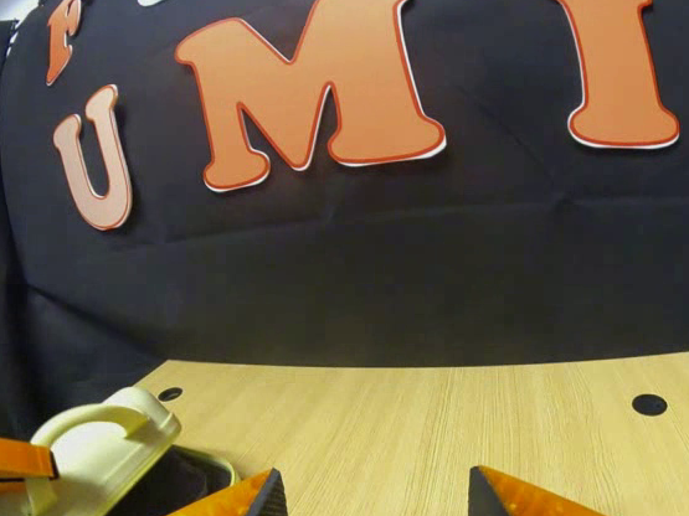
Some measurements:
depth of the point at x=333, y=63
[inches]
about 17.7 in
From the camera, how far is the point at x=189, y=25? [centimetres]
about 49.4 cm
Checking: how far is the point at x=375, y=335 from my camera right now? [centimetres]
about 60.9 cm
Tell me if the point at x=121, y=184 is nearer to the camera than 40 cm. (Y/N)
N
